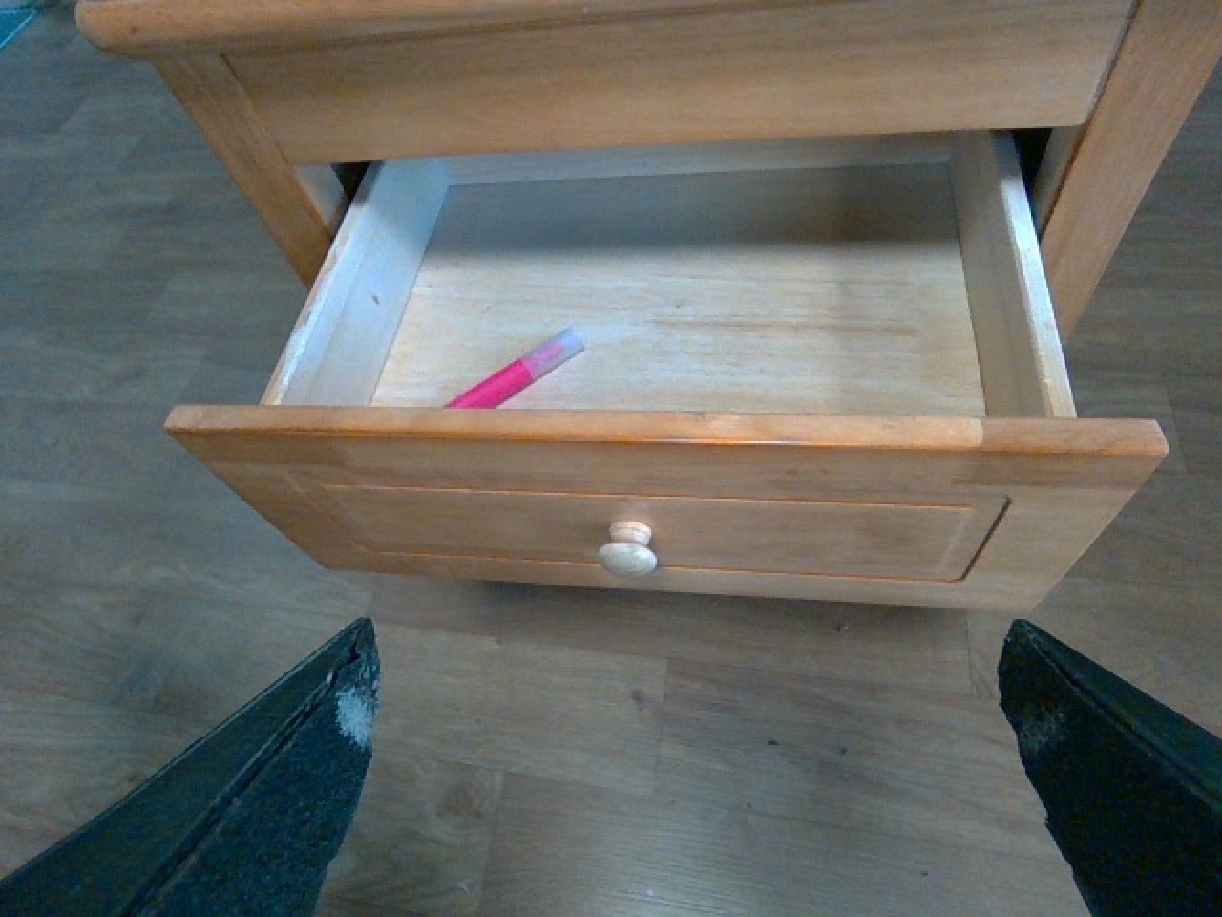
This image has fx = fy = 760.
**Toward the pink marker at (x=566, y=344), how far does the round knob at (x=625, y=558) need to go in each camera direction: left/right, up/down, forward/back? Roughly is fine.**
Left by 31 mm, up by 106 mm and forward by 107 mm.

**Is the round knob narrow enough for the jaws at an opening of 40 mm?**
Yep.

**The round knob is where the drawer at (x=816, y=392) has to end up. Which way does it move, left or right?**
Left.

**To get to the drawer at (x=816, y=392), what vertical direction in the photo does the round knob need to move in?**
Up.

